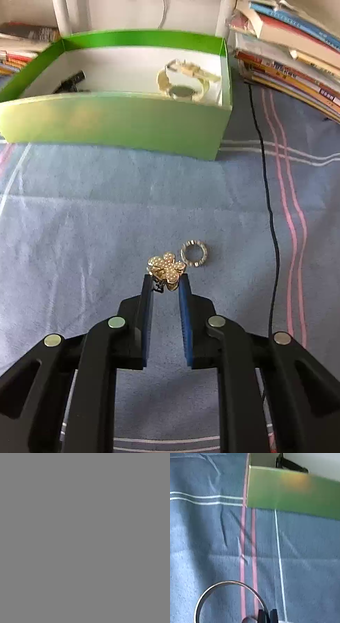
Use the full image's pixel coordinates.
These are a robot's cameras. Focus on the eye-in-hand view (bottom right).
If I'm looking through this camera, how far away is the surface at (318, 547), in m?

0.23 metres.

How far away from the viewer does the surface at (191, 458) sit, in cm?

32 centimetres.

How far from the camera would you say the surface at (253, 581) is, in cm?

19 centimetres.

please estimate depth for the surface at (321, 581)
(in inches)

8 inches.

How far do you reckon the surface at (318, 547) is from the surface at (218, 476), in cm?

20 centimetres.

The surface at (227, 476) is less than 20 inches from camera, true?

Yes.

